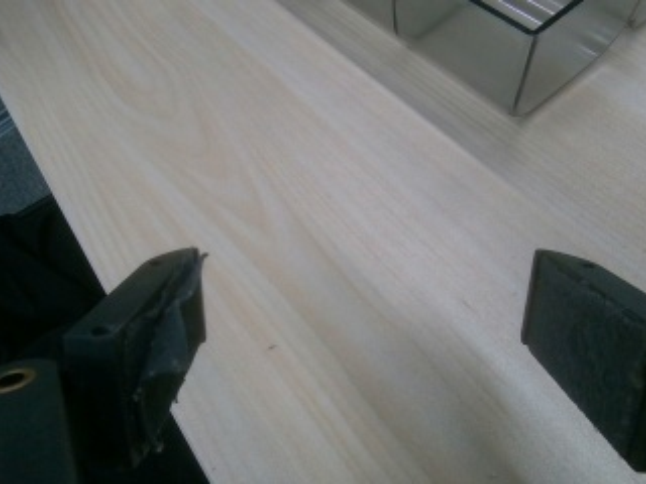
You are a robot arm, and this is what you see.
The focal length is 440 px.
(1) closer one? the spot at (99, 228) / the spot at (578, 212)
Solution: the spot at (578, 212)
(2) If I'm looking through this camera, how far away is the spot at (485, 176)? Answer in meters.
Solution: around 0.156m
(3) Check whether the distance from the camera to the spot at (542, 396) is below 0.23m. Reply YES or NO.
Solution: YES
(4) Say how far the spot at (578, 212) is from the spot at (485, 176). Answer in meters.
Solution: around 0.032m
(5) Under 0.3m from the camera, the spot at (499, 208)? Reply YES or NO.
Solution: YES
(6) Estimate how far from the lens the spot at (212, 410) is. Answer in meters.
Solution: around 0.141m
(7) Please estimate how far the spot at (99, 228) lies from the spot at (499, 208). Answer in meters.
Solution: around 0.155m
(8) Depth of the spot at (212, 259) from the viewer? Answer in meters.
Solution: around 0.163m
